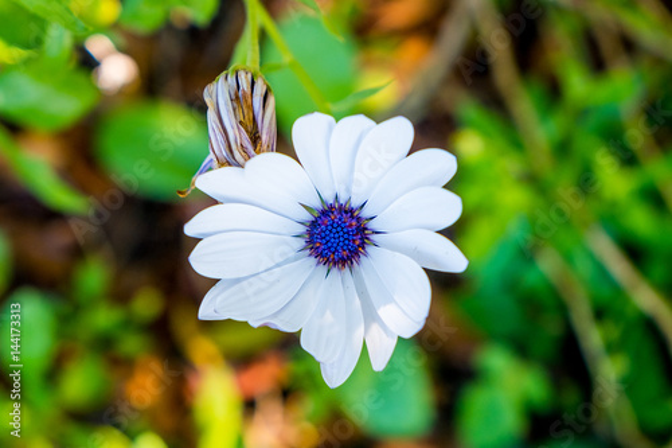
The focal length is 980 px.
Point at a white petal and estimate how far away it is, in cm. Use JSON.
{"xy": [239, 221], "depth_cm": 19.4}
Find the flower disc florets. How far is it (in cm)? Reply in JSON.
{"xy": [338, 236], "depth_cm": 21.2}
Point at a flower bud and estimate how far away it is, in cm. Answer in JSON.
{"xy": [238, 120], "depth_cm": 19.8}
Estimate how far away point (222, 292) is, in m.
0.193
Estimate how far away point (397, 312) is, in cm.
19.5
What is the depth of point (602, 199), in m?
0.311
